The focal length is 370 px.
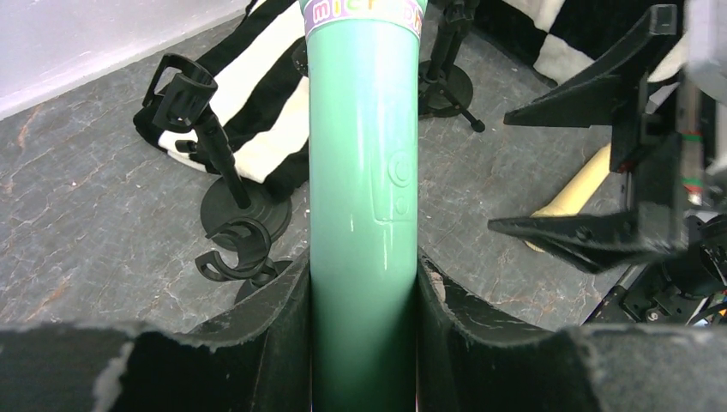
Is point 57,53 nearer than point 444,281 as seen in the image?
No

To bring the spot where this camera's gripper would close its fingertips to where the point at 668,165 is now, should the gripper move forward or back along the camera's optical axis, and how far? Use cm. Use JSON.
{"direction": "forward", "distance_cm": 3.3}

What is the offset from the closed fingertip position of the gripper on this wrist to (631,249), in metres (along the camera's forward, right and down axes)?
(0.037, 0.134, 0.003)

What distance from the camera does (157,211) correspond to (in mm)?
464

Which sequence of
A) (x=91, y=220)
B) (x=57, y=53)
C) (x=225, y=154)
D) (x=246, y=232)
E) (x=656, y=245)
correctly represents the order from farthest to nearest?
1. (x=57, y=53)
2. (x=91, y=220)
3. (x=225, y=154)
4. (x=246, y=232)
5. (x=656, y=245)

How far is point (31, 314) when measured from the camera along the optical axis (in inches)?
15.78

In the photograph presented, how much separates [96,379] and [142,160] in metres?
0.545

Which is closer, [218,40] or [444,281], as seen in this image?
[444,281]

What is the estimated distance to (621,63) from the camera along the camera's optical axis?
0.218 m

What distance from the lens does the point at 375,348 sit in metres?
0.102

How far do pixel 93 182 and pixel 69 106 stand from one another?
0.138 metres

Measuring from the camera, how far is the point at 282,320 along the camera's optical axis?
8.0cm

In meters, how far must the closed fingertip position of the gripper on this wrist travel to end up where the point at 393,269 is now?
0.046

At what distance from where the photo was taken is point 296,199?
49.0 centimetres

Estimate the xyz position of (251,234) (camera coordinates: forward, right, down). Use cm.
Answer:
(25.6, -8.1, 1.9)

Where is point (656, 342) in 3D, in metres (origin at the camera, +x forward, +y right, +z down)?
(0.033, 0.026, 0.012)

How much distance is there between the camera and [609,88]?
0.237 metres

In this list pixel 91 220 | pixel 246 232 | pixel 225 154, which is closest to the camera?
pixel 246 232

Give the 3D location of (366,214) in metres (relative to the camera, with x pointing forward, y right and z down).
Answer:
(0.102, -0.001, 0.002)

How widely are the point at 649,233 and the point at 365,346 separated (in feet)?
0.500

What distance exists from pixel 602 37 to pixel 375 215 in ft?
1.815

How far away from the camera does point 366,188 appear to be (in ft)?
0.334

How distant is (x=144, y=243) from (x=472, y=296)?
0.462 metres

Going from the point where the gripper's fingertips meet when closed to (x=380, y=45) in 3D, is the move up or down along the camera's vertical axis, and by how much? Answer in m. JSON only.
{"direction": "up", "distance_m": 0.063}

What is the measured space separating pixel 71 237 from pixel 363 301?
19.37 inches

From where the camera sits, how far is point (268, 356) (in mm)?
68

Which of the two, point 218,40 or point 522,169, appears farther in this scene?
point 218,40
